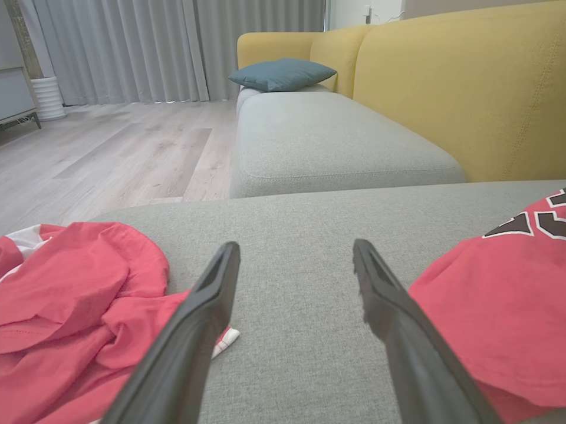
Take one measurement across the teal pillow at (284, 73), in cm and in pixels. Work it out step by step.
Physical size ≈ 65.2 cm
Edge pixels: (229, 76), (336, 72)
Size in the image = √((336 − 229)² + (76 − 72)²) = 107 px
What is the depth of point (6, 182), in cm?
142.5
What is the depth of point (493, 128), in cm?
64.5
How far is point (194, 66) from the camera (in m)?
3.260
